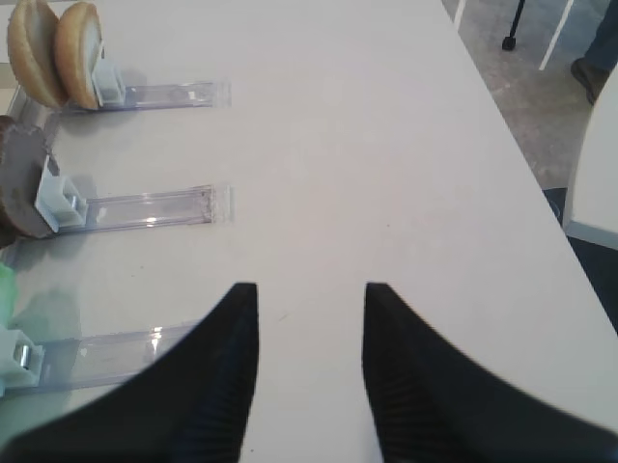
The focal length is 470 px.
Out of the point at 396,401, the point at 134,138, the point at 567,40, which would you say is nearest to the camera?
the point at 396,401

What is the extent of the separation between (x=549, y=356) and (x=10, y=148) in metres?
0.399

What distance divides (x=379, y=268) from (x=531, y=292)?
11.5 centimetres

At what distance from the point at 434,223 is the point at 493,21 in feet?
6.673

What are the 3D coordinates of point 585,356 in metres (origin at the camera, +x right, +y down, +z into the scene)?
(0.189, 0.096, 0.328)

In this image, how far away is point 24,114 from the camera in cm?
47.0

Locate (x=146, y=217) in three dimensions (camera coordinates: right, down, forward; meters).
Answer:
(-0.139, 0.001, 0.397)

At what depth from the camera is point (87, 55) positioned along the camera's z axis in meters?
0.431

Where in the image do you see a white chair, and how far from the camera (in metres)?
[594,184], 0.506 metres

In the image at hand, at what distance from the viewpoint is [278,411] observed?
0.303 m

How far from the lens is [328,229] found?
391mm

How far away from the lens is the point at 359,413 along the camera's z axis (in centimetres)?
30.3

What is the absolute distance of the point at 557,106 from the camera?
5.755 feet

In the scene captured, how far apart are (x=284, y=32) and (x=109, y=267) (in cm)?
35.2

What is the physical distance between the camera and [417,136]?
0.460 metres

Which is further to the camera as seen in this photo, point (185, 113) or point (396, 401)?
point (185, 113)

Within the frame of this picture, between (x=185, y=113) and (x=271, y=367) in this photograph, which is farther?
(x=185, y=113)

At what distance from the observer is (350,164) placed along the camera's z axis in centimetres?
43.7
